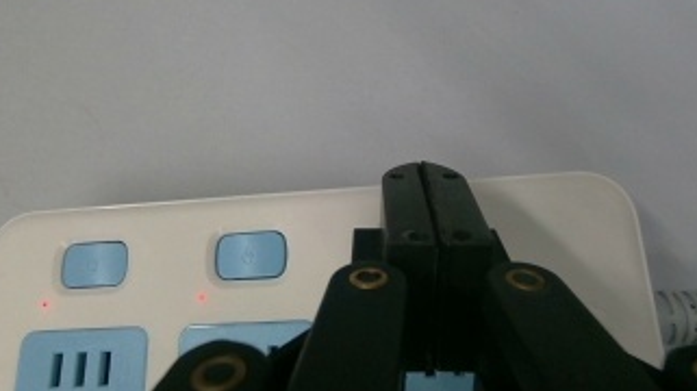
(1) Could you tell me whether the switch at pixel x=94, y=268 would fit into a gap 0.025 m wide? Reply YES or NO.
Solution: YES
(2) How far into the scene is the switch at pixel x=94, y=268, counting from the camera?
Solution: Approximately 11.9 cm
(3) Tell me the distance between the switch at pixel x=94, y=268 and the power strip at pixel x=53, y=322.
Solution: Approximately 1.6 cm
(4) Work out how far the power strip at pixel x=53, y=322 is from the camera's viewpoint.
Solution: Approximately 11.7 cm
